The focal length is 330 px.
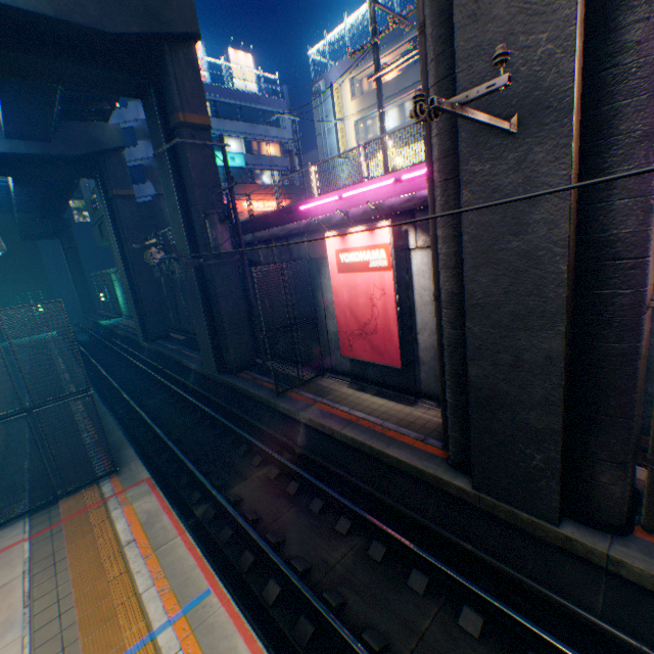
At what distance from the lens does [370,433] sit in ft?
30.3

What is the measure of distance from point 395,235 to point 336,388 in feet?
19.7

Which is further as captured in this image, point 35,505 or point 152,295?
point 152,295

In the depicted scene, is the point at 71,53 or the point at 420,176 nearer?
the point at 420,176

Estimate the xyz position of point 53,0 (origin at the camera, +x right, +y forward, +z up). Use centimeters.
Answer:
(-827, 990, 988)

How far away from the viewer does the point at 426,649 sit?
17.3 ft

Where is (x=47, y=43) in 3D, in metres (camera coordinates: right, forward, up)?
(-9.33, 10.92, 9.47)

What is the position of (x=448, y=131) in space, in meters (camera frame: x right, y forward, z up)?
(2.11, 5.70, 3.41)

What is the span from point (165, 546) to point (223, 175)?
1355 inches

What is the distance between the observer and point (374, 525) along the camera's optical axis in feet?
24.4

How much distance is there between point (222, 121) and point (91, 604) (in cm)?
3727

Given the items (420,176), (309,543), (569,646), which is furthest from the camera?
(420,176)

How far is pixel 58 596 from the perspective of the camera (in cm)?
569

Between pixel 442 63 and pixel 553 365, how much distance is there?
17.3 ft

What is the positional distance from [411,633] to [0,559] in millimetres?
8121

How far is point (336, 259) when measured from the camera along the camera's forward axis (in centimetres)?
1084

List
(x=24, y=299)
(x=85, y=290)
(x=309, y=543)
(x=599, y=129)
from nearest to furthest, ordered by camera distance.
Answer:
1. (x=599, y=129)
2. (x=309, y=543)
3. (x=24, y=299)
4. (x=85, y=290)

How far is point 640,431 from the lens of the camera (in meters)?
6.69

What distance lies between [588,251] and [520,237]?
91cm

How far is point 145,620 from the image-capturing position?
508 centimetres

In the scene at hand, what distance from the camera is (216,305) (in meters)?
15.0

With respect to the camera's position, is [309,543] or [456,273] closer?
[456,273]

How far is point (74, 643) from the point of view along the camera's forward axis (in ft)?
16.1
